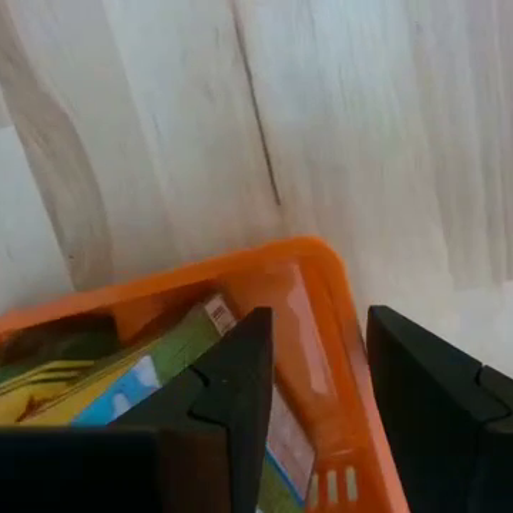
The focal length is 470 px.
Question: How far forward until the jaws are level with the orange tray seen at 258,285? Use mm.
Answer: 52

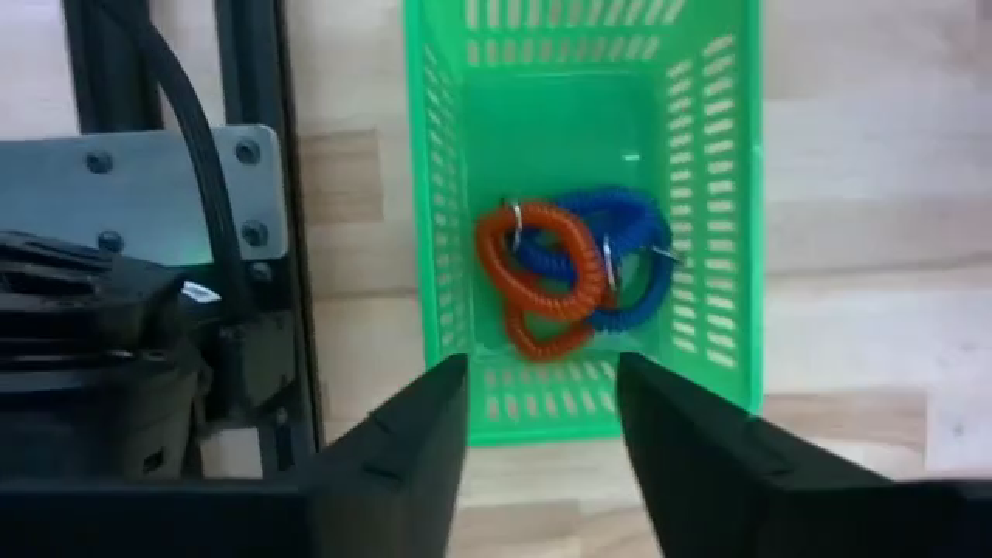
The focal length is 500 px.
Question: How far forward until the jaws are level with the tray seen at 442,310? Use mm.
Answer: 62

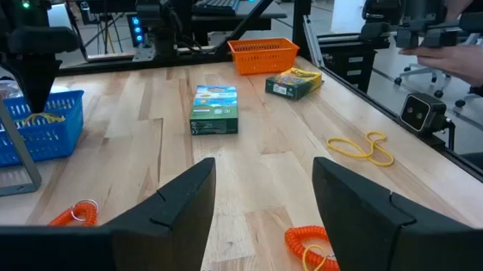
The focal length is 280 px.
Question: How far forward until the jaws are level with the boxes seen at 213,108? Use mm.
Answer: 324

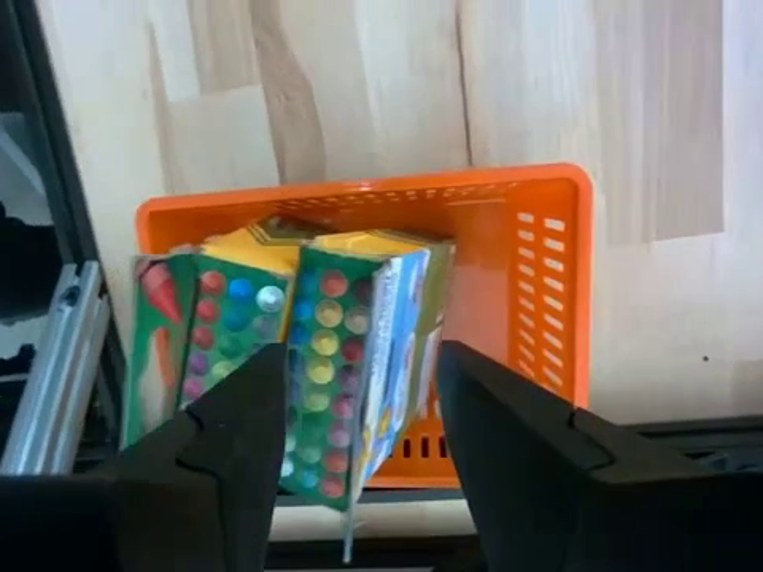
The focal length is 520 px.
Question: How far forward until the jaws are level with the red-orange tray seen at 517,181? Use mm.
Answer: 73

